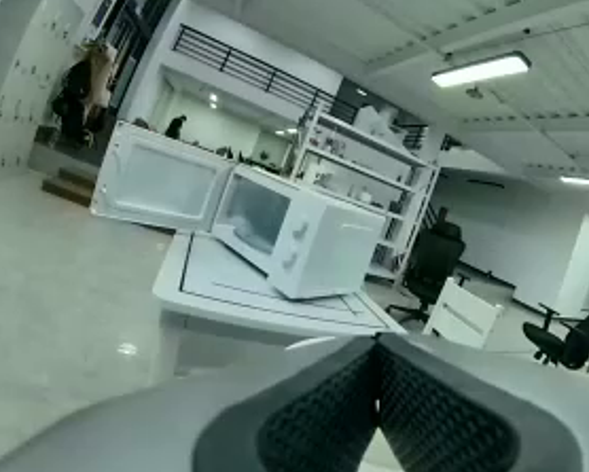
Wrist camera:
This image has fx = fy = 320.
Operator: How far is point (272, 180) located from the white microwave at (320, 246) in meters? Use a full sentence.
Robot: Point (272, 180) and the white microwave at (320, 246) are 0.26 m apart.
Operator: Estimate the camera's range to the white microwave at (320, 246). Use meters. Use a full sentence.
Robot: Relative to the camera, the white microwave at (320, 246) sits at a depth of 0.75 m.
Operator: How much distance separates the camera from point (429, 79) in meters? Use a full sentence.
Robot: The estimated depth of point (429, 79) from the camera is 3.56 m.
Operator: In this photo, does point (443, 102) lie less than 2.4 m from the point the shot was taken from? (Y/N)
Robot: N
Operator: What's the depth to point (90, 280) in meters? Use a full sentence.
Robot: Point (90, 280) appears at a camera distance of 2.01 m.
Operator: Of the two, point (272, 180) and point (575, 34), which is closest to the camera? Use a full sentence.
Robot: Between point (272, 180) and point (575, 34), the one more in the foreground is point (272, 180).
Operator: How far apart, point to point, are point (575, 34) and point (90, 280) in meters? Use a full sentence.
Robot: As the crow flies, point (575, 34) to point (90, 280) is 3.95 m.
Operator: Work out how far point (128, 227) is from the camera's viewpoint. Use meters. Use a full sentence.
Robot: The range from the camera to point (128, 227) is 3.24 m.
